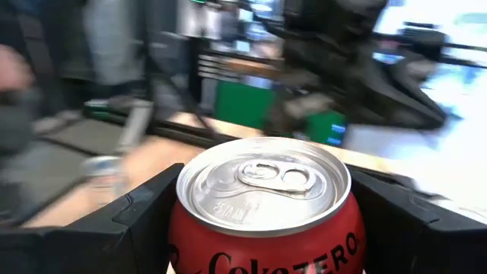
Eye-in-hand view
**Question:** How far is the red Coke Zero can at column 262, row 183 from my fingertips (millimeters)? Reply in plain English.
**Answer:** The red Coke Zero can at column 262, row 183 is located 31 mm from the end effector's fingertips.

